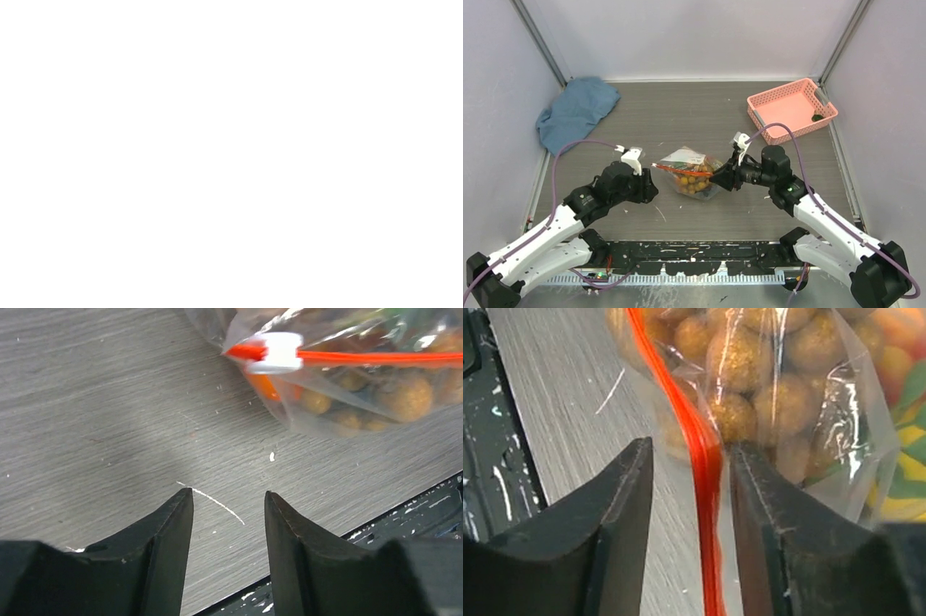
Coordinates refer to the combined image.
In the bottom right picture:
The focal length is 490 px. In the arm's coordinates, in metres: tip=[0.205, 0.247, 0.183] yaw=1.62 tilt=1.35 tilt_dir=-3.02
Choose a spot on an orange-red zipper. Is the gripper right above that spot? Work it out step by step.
Orange-red zipper: at (641, 336)
Where the gripper would land: (690, 449)
Gap right in the picture ≈ -0.013 m
Gap up in the picture ≈ 0.038 m
Picture right, in the arm's axes = (cos(yaw), sin(yaw)) = (cos(1.62), sin(1.62)) = (-0.049, 0.999)
Picture up, in the arm's axes = (-sin(yaw), cos(yaw)) = (-0.999, -0.049)
Move = gap right · picture right + gap up · picture up = -0.013 · (-0.049, 0.999) + 0.038 · (-0.999, -0.049) = (-0.037, -0.015) m
Goal = tip + move = (0.205, 0.247) + (-0.037, -0.015) = (0.168, 0.232) m
Length of the move = √((-0.037)² + (-0.015)²) = 0.040 m
Lined up (within 0.02 m)? 0.040 ≥ 0.02, so no
